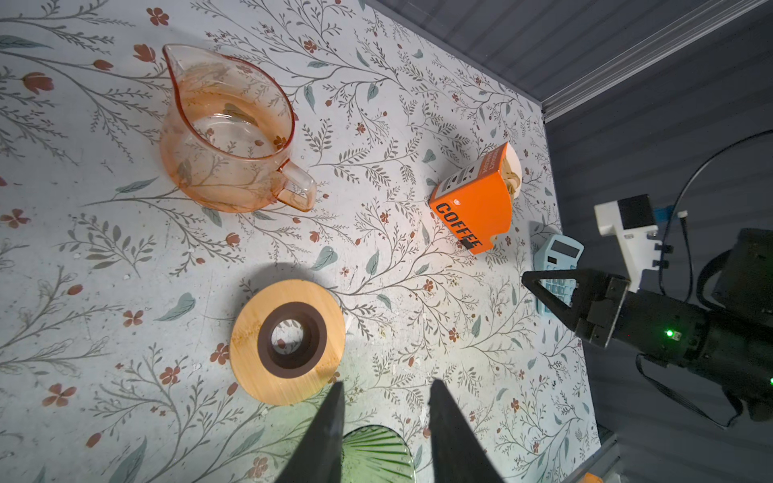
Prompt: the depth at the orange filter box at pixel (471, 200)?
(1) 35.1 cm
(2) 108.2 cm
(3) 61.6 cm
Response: 1

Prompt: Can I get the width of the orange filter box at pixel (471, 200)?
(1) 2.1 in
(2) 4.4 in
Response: 2

